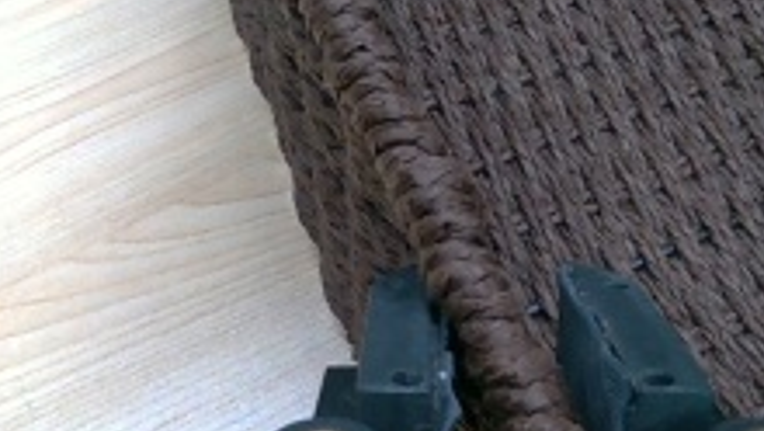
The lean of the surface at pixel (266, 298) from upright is 90 degrees.
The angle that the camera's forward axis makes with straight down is 31 degrees.
